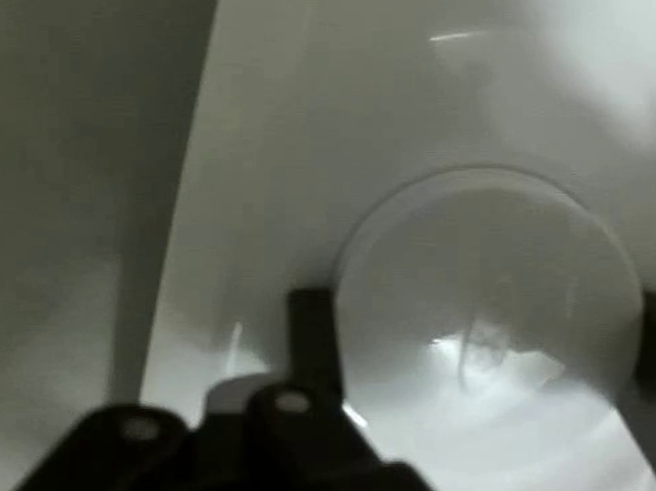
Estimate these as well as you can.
Please estimate how far the button @ 489,248 lies from the spot at 251,175. Use meters. Just the number.
0.041
Is the spot at 14,401 at a shallower depth than the spot at 447,327? Reply YES or NO.
NO
What's the depth of the button @ 489,248 in this frame, in meters? Just the number.
0.163
What's the range from the camera to the spot at 621,253, in meters? Just the number.
0.162
How far back from the lens is the spot at 251,175, in meters? Just the number.
0.164
Which is nearer in depth, the spot at 353,205 or the spot at 109,307?
spot at 353,205
Estimate how far from the lens the spot at 346,327 is. Use meters. Just the number.
0.167
